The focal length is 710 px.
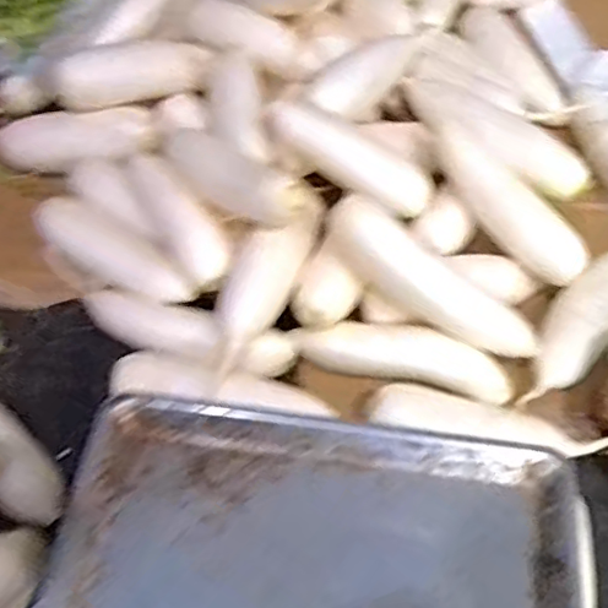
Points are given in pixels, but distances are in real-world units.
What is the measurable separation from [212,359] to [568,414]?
1.067 feet

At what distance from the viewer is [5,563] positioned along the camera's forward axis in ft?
1.472

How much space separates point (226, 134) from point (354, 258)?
0.704 feet

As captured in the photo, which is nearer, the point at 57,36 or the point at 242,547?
the point at 242,547

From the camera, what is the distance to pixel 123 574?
1.423 ft

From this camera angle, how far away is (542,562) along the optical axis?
46.1 cm

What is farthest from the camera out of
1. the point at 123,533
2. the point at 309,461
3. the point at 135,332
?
the point at 135,332

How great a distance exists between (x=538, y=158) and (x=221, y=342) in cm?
35.4

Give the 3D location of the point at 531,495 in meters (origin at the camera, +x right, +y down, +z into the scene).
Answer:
(0.160, 0.135, 0.488)

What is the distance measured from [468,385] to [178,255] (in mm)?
292

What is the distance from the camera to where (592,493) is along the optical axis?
0.613 metres

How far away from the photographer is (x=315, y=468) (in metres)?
0.489

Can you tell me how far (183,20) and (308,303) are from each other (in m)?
0.380

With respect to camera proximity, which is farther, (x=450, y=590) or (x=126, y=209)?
(x=126, y=209)

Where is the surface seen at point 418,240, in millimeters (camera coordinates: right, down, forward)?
(107, -59, 661)

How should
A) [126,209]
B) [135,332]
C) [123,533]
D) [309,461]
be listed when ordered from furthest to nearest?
[126,209] → [135,332] → [309,461] → [123,533]

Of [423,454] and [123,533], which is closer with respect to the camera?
[123,533]

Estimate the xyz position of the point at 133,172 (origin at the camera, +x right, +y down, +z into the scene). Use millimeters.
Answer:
(-158, -122, 666)

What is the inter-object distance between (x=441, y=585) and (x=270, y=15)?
600 mm

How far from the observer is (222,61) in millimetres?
715

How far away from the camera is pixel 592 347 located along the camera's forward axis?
633 mm

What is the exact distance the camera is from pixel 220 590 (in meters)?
0.439

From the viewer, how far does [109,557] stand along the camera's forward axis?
0.437 meters
